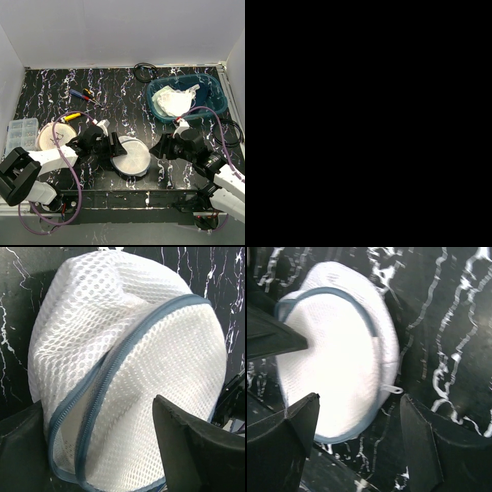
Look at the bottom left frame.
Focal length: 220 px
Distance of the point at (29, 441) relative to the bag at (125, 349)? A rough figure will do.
Between the bag at (125, 349) and the point at (29, 441), the distance is 63 mm.
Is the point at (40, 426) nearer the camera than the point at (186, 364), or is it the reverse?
Of the point at (40, 426) and the point at (186, 364), the camera is closer to the point at (40, 426).
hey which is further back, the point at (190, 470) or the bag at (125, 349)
Comparing how far the point at (190, 470) and the bag at (125, 349) are from the camera, the farther is the bag at (125, 349).
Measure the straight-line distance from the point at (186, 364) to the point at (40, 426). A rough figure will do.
The Euclidean distance from the point at (186, 364) to the point at (40, 426) measures 113 mm.
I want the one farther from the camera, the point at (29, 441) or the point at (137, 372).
When the point at (29, 441) and the point at (137, 372) are compared by camera distance, the farther is the point at (137, 372).
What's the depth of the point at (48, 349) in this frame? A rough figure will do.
Measured from the camera, the point at (48, 349) is 110 mm away.
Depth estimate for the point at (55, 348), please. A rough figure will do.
The distance from the camera to the point at (55, 348) is 111 mm.
